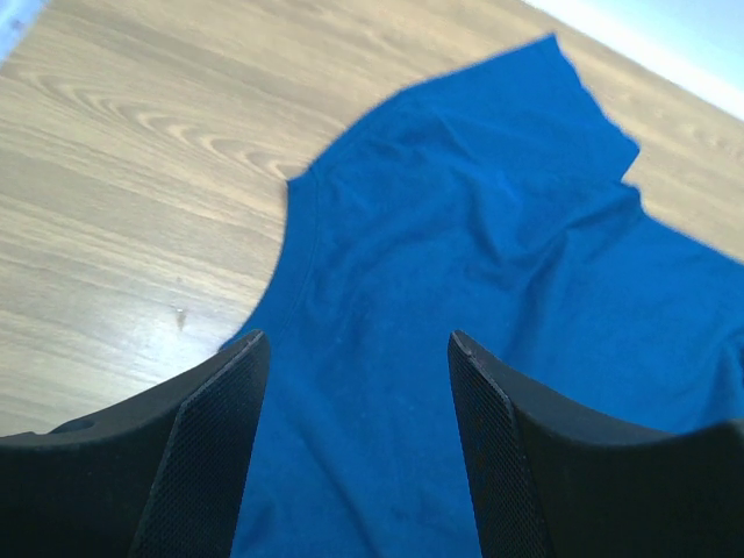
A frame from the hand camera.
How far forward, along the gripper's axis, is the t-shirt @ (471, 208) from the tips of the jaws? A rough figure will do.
21 cm in the pointing direction.

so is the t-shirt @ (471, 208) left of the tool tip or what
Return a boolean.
False

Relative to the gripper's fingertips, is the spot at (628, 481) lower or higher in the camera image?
The spot at (628, 481) is lower in the camera image.

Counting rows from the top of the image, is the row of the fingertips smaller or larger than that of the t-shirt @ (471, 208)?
The row number is larger for the fingertips.

